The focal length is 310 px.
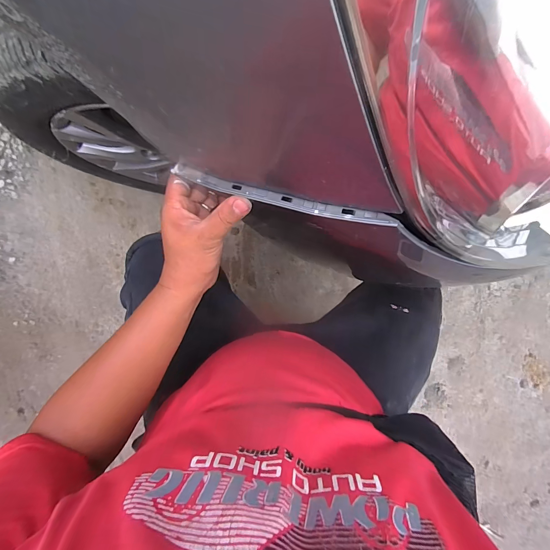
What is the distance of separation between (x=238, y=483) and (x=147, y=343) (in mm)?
182

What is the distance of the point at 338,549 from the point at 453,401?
3.309 ft

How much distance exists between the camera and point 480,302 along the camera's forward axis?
1004mm

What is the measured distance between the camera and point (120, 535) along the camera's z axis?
18.9cm

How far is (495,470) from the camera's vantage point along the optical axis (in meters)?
1.05

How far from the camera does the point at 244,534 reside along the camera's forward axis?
194 millimetres

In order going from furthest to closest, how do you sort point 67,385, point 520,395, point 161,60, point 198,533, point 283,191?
point 520,395 → point 161,60 → point 67,385 → point 283,191 → point 198,533

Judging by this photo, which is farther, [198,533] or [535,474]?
[535,474]

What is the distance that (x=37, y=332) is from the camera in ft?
2.77

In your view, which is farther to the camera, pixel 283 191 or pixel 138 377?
pixel 138 377

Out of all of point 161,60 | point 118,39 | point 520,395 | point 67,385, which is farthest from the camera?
point 520,395

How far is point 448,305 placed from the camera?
3.283 feet

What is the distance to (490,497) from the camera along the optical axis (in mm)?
1059

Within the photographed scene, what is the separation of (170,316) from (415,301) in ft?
1.48

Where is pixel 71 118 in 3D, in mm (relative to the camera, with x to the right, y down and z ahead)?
(-321, -247, 489)

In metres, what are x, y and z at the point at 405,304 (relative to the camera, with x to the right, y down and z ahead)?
(0.246, 0.057, 0.587)

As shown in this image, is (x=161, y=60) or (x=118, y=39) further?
(x=161, y=60)

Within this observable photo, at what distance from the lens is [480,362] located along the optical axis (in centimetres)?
102.0

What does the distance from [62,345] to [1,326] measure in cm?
15.0

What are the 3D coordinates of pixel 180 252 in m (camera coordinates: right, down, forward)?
(-0.101, -0.024, 0.331)

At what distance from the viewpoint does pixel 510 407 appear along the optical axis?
1.05 meters

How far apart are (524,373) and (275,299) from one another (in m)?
0.89

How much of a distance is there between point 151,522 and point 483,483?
128.6cm
